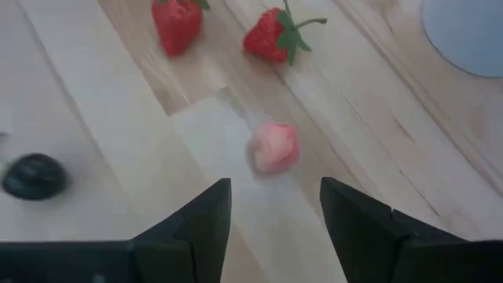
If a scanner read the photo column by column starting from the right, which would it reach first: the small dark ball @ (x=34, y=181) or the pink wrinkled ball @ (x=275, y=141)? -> The pink wrinkled ball
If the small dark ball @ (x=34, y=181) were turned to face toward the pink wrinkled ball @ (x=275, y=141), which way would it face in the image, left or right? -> Right
